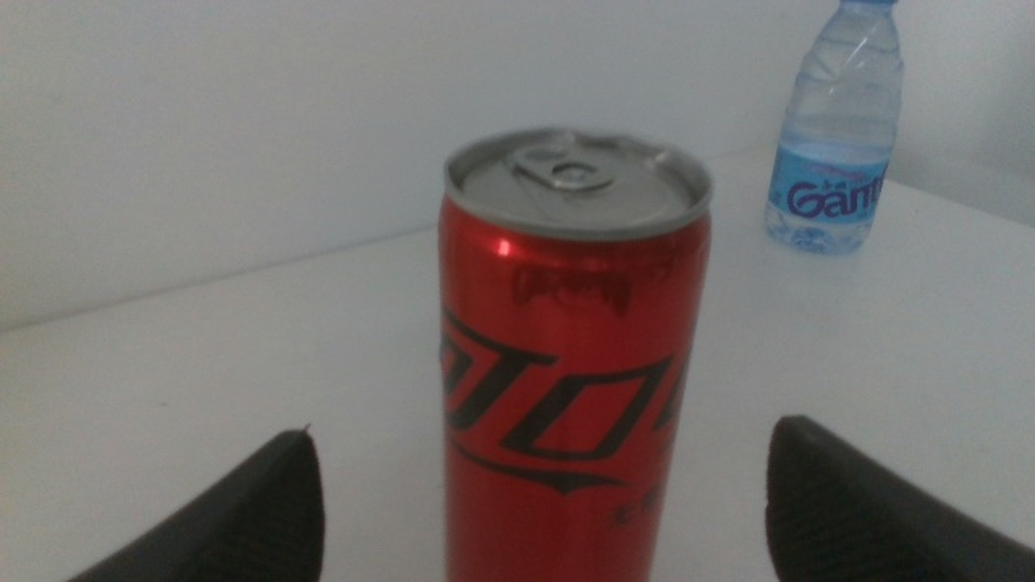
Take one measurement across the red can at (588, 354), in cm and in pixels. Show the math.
Physical span ≈ 6.1 cm
Edges: (442, 354), (689, 354)
Span in the image = 689 - 442 = 247 px
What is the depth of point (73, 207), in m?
0.36
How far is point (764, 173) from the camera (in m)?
0.58
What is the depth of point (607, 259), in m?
0.16
